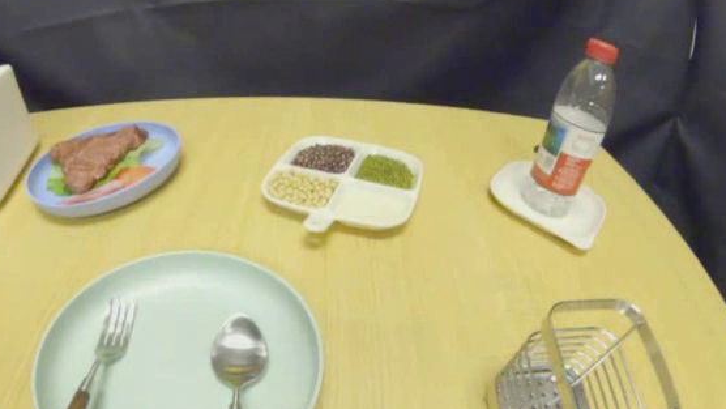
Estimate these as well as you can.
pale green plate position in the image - 176,299
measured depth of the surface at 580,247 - 0.392 metres
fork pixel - 84,390
